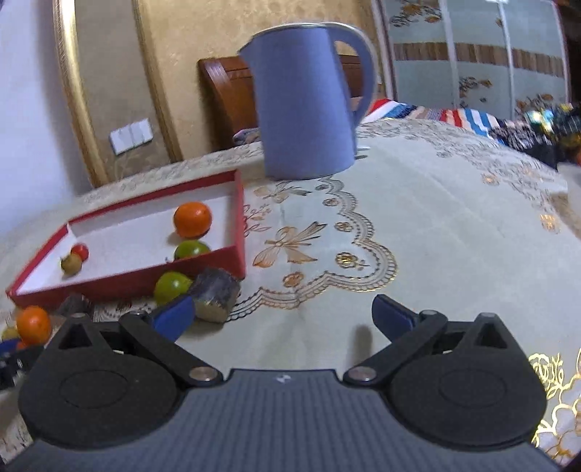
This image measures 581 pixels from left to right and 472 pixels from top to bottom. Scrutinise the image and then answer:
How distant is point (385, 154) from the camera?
429mm

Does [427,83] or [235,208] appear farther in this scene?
[427,83]

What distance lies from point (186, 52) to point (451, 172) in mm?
1250

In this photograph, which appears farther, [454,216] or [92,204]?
[92,204]

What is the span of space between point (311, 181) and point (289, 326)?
9.88 inches

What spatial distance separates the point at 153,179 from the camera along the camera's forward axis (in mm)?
564

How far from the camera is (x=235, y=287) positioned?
183 mm

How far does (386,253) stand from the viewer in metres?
0.218

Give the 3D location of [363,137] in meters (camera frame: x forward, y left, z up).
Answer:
(0.548, -0.175, 0.201)

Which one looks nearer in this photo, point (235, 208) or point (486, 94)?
point (235, 208)

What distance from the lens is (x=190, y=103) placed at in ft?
3.705

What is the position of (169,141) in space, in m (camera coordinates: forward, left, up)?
(1.057, 0.491, 0.381)

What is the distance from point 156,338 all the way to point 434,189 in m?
0.330

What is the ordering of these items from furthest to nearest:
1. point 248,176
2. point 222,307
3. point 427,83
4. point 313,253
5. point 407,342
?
point 427,83 > point 248,176 > point 313,253 > point 222,307 > point 407,342

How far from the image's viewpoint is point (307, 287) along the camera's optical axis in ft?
0.655

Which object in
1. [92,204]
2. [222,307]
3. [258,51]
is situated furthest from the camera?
[92,204]

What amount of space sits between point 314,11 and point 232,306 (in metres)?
2.259

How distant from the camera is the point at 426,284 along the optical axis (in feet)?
0.583

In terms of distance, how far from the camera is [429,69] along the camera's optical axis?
2572mm

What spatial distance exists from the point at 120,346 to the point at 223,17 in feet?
5.223

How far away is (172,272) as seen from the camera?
197 mm

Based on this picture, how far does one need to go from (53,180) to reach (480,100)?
3.871 metres

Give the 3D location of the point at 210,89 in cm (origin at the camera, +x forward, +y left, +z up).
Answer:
(118.6, 36.2, 70.0)
